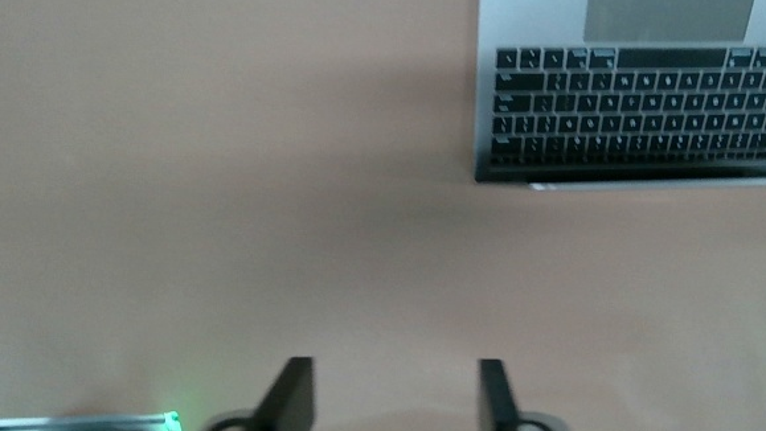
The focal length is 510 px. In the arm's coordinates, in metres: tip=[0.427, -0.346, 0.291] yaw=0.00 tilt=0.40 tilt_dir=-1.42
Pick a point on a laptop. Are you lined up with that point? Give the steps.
Laptop: at (654, 52)
Where the gripper would land: (390, 102)
Offset right in the picture ≈ 0.216 m
Offset up in the picture ≈ 0.034 m
Picture right, in the arm's axes = (cos(yaw), sin(yaw)) = (cos(0.00), sin(0.00)) = (1.000, 0.000)
Picture up, in the arm's axes = (-sin(yaw), cos(yaw)) = (0.000, 1.000)
Move = offset right · picture right + offset up · picture up = 0.216 · (1.000, 0.000) + 0.034 · (0.000, 1.000) = (0.216, 0.034) m
Goal = tip + move = (0.427, -0.346) + (0.216, 0.034) = (0.643, -0.312) m
Distance to move = √(0.216² + 0.034²) = 0.219 m
Lined up (within 0.02 m)? 0.219 ≥ 0.02, so no
